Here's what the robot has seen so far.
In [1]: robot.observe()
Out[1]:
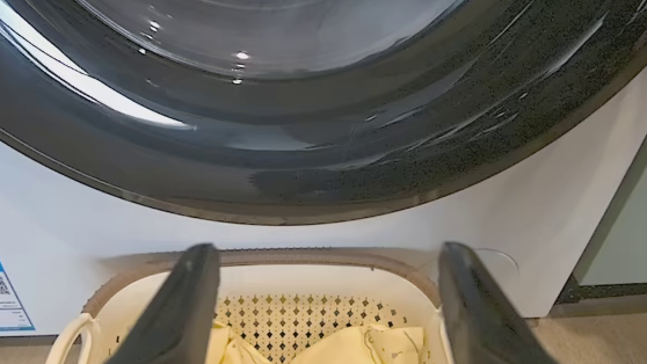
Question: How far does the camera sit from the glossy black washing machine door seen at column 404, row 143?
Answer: 36.5 cm.

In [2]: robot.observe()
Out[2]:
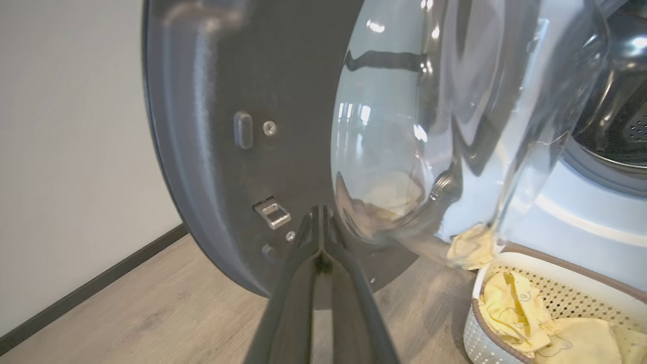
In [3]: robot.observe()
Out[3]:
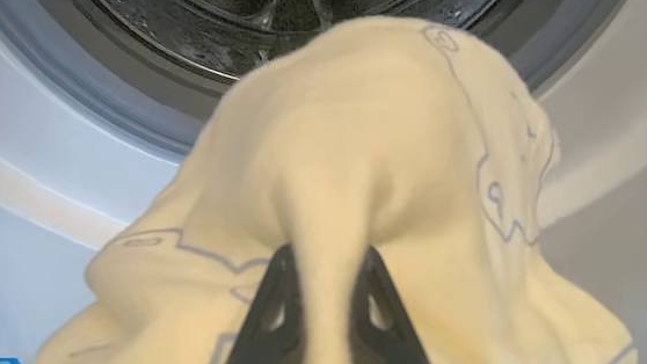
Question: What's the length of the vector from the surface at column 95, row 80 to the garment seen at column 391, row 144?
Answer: 23.7 cm.

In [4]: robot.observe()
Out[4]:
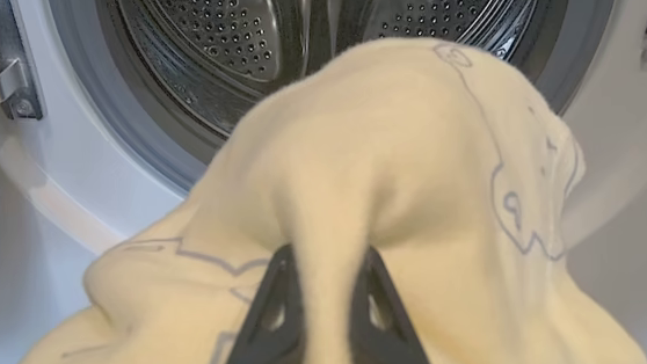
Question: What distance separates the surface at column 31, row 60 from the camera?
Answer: 35.1 cm.

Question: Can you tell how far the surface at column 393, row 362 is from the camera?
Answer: 7.4 cm.

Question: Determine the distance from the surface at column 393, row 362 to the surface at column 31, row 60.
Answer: 35.0 cm.

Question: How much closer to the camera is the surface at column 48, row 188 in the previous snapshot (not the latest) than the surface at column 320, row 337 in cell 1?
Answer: 21.2 cm.

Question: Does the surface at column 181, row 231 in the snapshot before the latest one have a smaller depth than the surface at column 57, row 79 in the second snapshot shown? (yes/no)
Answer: Yes.

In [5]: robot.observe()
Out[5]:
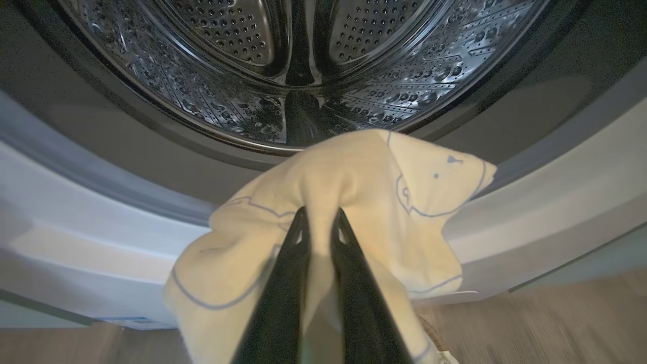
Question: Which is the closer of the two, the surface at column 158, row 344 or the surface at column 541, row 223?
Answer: The surface at column 541, row 223.

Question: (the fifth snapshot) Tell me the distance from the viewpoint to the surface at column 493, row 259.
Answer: 22.9 cm.

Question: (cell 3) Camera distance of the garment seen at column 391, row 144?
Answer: 10.7 cm.

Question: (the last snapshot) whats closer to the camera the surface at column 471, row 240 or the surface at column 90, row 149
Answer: The surface at column 90, row 149.

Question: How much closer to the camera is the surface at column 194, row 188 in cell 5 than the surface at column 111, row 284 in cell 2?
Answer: 52.7 cm.

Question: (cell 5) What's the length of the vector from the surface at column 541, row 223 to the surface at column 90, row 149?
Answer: 31.9 cm.

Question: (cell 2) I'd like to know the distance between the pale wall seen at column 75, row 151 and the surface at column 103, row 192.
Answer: 12.7 cm.

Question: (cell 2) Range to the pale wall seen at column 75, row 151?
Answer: 57.9 cm.

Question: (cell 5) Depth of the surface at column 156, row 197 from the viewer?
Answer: 16.8 cm.

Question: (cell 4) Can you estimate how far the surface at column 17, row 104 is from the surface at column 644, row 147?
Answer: 41.3 cm.

